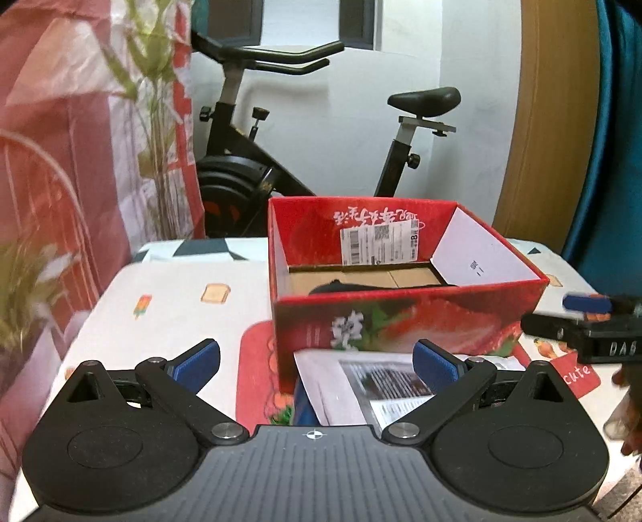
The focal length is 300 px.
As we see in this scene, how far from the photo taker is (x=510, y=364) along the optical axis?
0.320 m

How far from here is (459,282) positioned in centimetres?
41.4

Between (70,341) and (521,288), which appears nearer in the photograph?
(521,288)

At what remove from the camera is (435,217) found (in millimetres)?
453

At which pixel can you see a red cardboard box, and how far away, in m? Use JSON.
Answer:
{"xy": [401, 317], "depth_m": 0.250}

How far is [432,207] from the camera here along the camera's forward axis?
443 millimetres

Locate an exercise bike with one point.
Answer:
(281,161)

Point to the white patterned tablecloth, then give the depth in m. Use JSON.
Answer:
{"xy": [181, 305], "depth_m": 0.399}

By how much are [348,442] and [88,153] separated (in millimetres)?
482

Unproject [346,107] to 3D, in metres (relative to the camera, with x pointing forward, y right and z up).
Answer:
(1.061, 0.121, 0.648)

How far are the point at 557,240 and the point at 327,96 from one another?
993 millimetres

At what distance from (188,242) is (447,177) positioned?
38.12 inches

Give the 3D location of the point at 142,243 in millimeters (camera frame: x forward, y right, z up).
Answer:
(541, -354, 57)

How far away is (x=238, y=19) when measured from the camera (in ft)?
3.056

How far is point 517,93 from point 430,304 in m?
0.738

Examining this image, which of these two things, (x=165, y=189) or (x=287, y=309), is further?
(x=165, y=189)

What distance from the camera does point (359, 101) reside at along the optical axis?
1.051 metres

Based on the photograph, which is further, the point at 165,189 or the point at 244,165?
the point at 244,165

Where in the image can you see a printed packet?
[373, 390]

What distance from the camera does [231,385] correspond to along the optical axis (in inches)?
11.76

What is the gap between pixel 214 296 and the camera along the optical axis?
1.380ft
